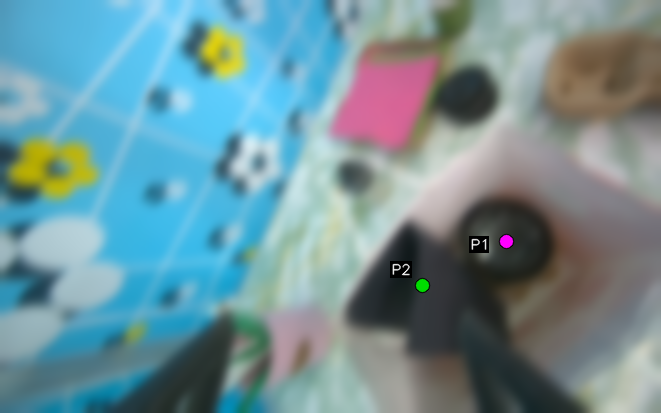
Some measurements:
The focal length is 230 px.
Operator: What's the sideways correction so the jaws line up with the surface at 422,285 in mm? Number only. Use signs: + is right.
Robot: 63
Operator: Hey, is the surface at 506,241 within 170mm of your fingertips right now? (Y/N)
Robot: N
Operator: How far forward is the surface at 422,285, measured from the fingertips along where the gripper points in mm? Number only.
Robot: 70
